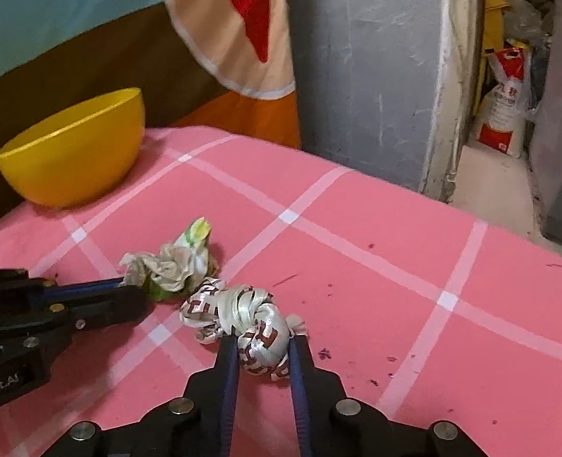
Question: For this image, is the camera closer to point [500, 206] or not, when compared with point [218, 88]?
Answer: No

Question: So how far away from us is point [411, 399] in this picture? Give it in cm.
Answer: 11.5 centimetres

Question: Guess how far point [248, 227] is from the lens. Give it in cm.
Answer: 19.8 centimetres

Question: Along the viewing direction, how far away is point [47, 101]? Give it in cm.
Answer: 23.3 centimetres

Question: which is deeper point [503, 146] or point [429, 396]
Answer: Point [503, 146]

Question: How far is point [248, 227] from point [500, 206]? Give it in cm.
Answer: 106.5 centimetres

